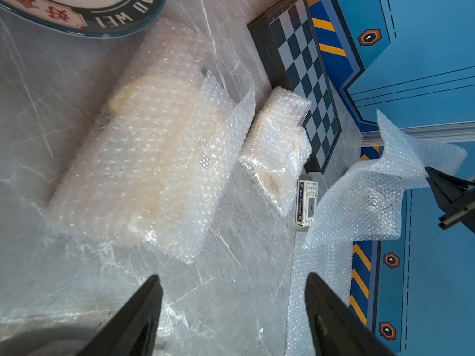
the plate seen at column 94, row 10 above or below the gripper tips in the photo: Above
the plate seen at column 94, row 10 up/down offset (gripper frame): Up: 12.1 cm
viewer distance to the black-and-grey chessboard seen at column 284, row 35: 34.7 cm
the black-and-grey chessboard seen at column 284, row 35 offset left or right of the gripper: Right: 8.2 cm
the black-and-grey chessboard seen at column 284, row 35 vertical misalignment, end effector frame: Up: 11.5 cm
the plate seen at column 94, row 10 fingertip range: 24.0 cm
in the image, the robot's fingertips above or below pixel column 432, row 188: Below
